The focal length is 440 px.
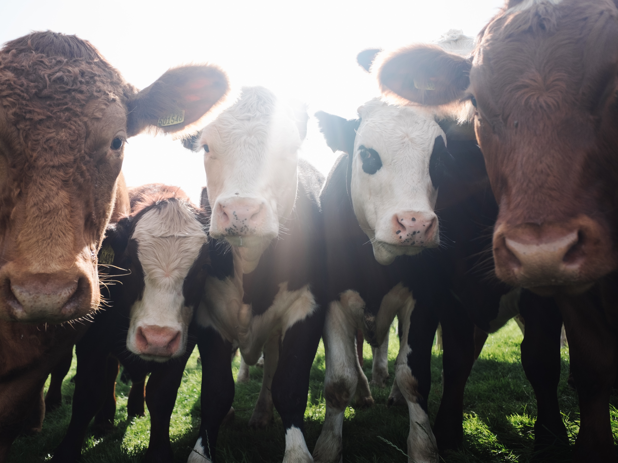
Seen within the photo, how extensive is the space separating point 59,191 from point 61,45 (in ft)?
3.53

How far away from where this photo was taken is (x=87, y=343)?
11.1 feet

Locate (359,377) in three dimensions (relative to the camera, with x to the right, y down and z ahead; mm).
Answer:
(514, 1506, 4491)

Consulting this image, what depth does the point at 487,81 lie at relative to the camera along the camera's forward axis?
221 centimetres

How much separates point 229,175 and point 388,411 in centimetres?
268

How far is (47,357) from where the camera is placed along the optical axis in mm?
2777

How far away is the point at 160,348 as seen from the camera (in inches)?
116

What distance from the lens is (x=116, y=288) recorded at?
3.60 metres

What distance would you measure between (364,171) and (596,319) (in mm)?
1749

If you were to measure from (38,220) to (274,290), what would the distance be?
1.84m

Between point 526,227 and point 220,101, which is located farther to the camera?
point 220,101

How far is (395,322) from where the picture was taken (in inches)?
475

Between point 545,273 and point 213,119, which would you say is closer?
point 545,273

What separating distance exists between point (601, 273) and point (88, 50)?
2.98 m

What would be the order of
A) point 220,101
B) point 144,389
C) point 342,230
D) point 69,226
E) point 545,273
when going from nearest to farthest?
point 545,273
point 69,226
point 220,101
point 342,230
point 144,389

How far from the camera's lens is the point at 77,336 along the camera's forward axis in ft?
9.83

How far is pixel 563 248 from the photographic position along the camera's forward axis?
1.64 meters

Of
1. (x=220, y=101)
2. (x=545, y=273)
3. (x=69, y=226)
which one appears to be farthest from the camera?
(x=220, y=101)

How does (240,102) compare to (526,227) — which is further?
(240,102)

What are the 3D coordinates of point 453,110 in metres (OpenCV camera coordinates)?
(1.02, -0.85, 3.09)

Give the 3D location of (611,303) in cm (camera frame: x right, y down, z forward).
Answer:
(167, 40, 244)

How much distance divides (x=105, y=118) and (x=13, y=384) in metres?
1.79

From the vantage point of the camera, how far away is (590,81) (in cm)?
190
